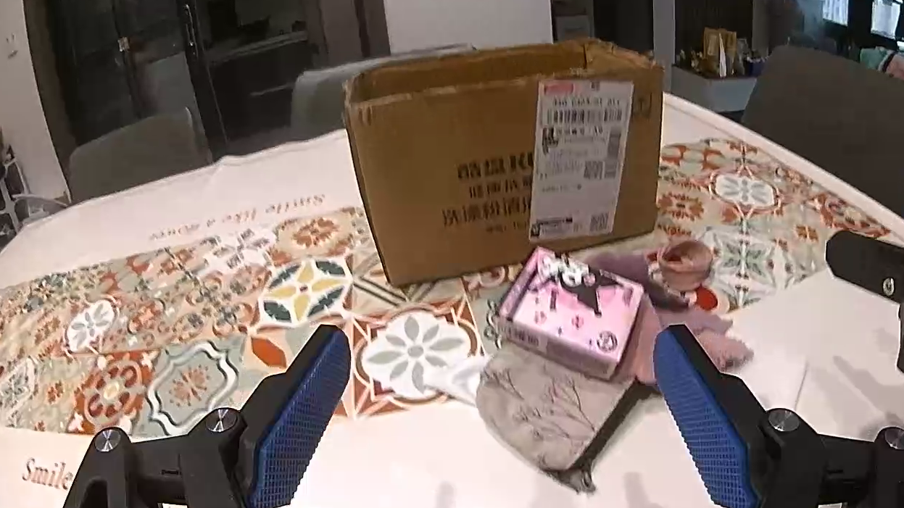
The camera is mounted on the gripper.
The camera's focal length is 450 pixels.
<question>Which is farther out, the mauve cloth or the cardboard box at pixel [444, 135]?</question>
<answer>As for the mauve cloth and the cardboard box at pixel [444, 135], the farther away is the cardboard box.</answer>
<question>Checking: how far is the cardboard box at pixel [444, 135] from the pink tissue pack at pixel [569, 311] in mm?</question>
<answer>The vector from the cardboard box at pixel [444, 135] to the pink tissue pack at pixel [569, 311] has a length of 139 millimetres.</answer>
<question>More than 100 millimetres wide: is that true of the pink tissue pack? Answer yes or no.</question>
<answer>no</answer>
